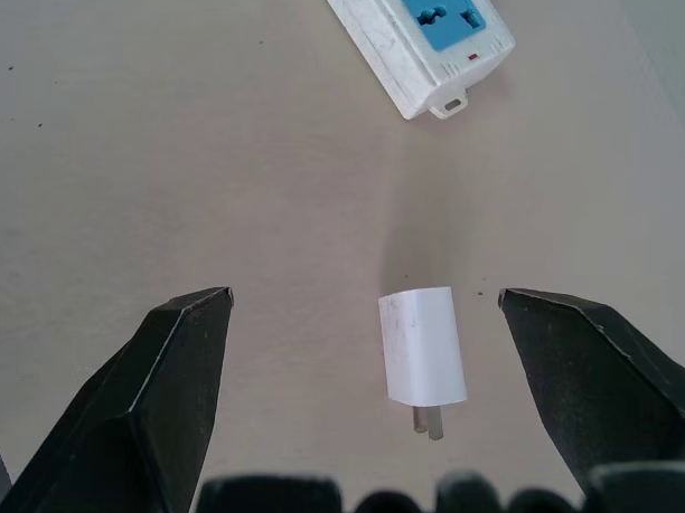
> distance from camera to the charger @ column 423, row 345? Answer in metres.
0.190 m
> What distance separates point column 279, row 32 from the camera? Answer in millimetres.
234 mm
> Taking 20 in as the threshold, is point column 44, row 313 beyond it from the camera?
No
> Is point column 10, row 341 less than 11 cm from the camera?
No
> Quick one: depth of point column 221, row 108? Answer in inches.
8.5 in
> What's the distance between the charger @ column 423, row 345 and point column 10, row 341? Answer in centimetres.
17.4 cm
